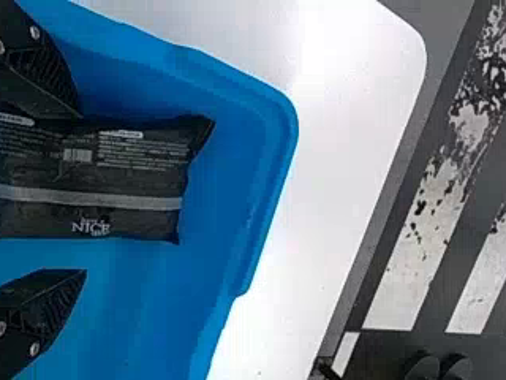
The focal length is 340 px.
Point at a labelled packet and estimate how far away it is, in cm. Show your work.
Position in the image: (70, 178)
Opposite edges: (78, 237), (91, 119)
Size in pixels = √((91 − 78)² + (237 − 119)²) = 119 px
True size ≈ 6.9 cm
Distance = focal length × true size / size in pixels = 340 × 6.9 / 119 = 19.7 cm
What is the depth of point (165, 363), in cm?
23.5
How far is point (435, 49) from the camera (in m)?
1.389
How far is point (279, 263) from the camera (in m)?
0.311
